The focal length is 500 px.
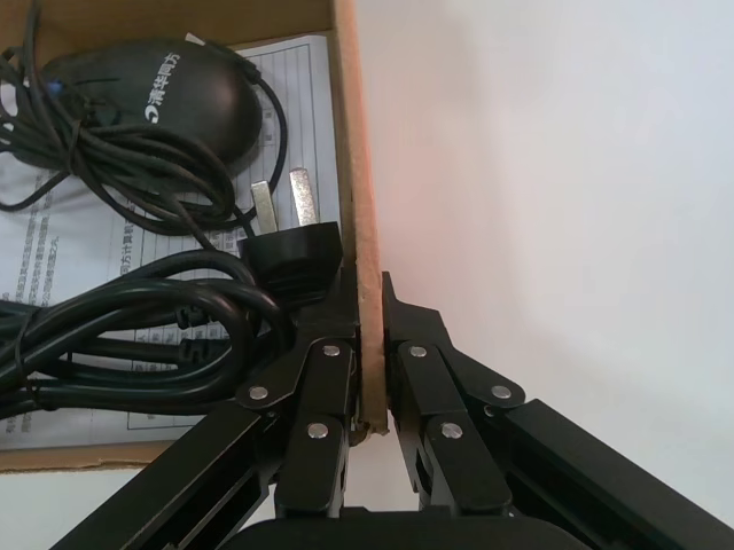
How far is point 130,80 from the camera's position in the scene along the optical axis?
207 mm

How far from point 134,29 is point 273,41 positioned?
6.8 centimetres

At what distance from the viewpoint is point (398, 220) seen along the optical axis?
9.03 inches

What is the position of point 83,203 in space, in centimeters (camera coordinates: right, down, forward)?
(-13.0, -3.3, 22.1)

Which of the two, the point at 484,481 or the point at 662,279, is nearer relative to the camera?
the point at 484,481

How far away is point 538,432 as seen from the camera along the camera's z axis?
9.1 centimetres

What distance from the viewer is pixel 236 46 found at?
0.249 m

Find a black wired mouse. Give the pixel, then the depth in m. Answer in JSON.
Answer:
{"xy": [156, 101], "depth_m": 0.203}

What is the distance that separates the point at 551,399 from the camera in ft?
0.647

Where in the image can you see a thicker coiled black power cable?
(22, 356)

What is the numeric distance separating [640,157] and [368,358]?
15.4 cm

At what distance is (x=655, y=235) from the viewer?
7.89 inches

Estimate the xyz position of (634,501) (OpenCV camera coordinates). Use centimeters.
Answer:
(4.0, 3.4, 7.6)

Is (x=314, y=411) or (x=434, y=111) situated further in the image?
(x=434, y=111)

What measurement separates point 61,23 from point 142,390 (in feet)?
0.627

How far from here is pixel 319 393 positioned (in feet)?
0.329

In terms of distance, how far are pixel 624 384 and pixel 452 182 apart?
0.107 m

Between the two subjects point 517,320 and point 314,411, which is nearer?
point 314,411

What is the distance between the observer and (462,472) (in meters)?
0.080
